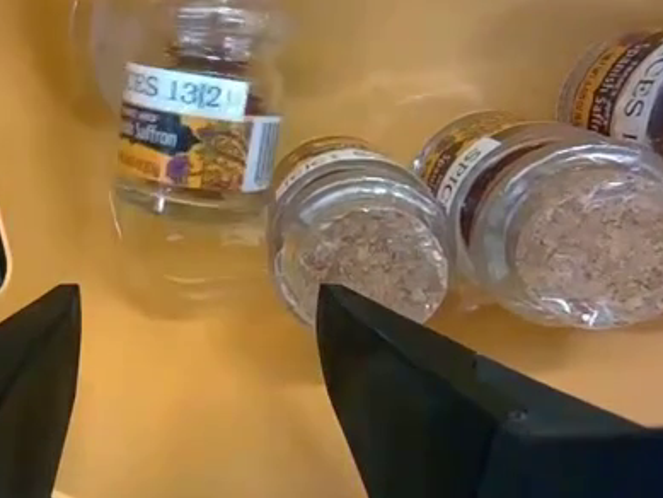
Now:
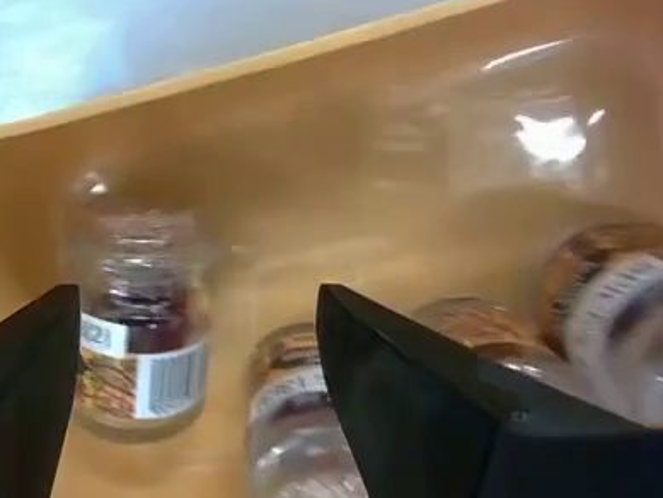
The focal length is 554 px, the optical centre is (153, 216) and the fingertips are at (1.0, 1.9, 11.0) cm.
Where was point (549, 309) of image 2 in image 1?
[594, 98]
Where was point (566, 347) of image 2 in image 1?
[611, 127]
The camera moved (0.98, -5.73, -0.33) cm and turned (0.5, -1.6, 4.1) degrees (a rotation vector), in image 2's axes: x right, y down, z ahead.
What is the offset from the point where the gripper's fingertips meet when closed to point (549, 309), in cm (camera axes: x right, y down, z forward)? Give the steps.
In image 1: (594, 98)
Lens distortion: small
Corrected for the turn = (594, 98) rotated by (-0.5, 1.6, -4.1) degrees = (609, 68)
Shift in y = 68 - 309 = -241 px
Pixels from centre = 68 - 216 = -148 px
Depth = (focal length · move down - pixels from centre · move ahead) / shift = (554 · (-5.73) - (-148) · (-0.33)) / (-241) = (-3174.42 - 48.84) / (-241) = -3223.26 / (-241) = 13.4 cm
Right of the camera = (x - centre x) · depth / focal length = (549 - 153) · 13.4 / 554 = 9.6 cm
Down from the camera = (y - centre y) · depth / focal length = (309 - 216) · 13.4 / 554 = 2.2 cm
Offset = (right, down, depth) - fingertips = (9.6, 2.2, 13.4) - (1.0, 1.9, 11.0) = (8.6, 0.3, 2.4) cm
Between the fingers? no
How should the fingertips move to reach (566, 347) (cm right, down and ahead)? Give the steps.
In image 1: (611, 127)
Lens distortion: small
Corrected for the turn = (611, 127) rotated by (-0.5, 1.6, -4.1) degrees = (629, 96)
Shift in y = 96 - 347 = -251 px
Pixels from centre = 96 - 216 = -120 px
Depth = (focal length · move down - pixels from centre · move ahead) / shift = (554 · (-5.73) - (-120) · (-0.33)) / (-251) = (-3174.42 - 39.6) / (-251) = -3214.02 / (-251) = 12.8 cm
Right of the camera ≈ 9.7 cm
Down from the camera ≈ 3.1 cm
Offset = (right, down, depth) - fingertips = (9.7, 3.1, 12.8) - (1.0, 1.9, 11.0) = (8.7, 1.2, 1.8) cm
Between the fingers? no
